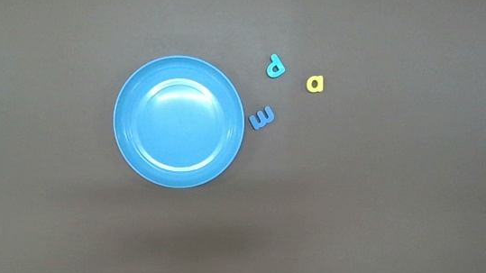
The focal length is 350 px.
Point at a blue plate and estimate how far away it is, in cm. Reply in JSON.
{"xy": [178, 113], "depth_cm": 54.4}
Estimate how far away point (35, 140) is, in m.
0.56
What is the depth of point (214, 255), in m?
0.60
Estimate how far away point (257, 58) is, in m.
0.53
